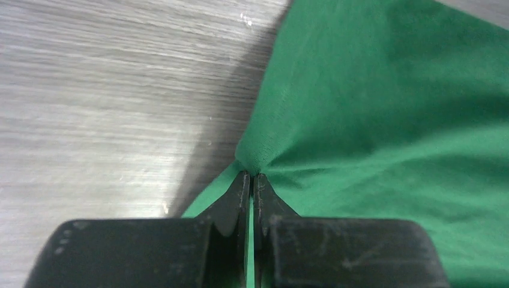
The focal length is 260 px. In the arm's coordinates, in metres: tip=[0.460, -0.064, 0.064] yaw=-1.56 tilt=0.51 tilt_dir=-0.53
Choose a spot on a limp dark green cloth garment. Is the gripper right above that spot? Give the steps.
Limp dark green cloth garment: pixel (375, 140)
Going straight down, the gripper lands at: (239, 158)
Offset right in the picture ≈ 0.103 m
Offset up in the picture ≈ 0.002 m
Picture right, in the arm's axes = (cos(yaw), sin(yaw)) = (cos(-1.56), sin(-1.56)) = (0.011, -1.000)
Picture up, in the arm's axes = (-sin(yaw), cos(yaw)) = (1.000, 0.011)
Move = offset right × picture right + offset up × picture up = 0.103 × (0.011, -1.000) + 0.002 × (1.000, 0.011) = (0.003, -0.103) m
Target = tip + move = (0.460, -0.064) + (0.003, -0.103) = (0.463, -0.167) m
Distance to move = √(0.003² + (-0.103)²) = 0.103 m
Lined up (within 0.02 m)? 0.103 ≥ 0.02, so no
